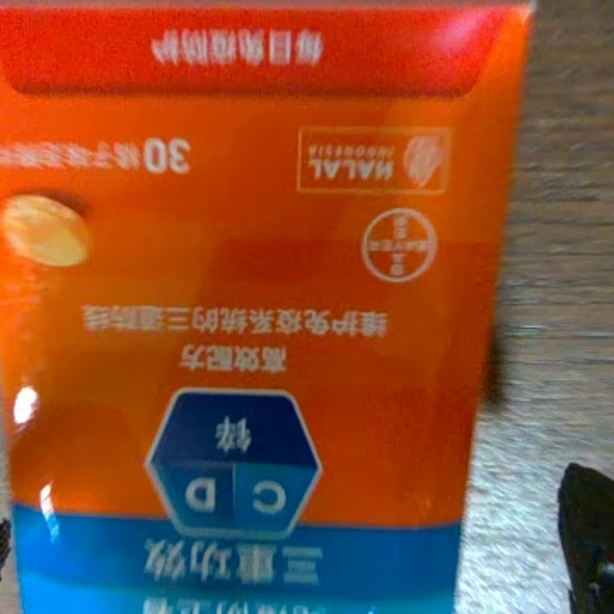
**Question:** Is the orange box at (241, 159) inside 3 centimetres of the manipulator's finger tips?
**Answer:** no

